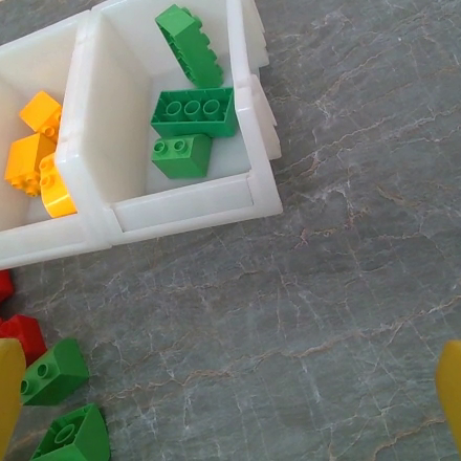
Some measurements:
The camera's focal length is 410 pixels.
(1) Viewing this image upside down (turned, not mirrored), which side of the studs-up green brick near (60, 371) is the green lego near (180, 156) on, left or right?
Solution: Left
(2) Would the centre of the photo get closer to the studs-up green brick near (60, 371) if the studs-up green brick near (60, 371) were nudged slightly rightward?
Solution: Yes
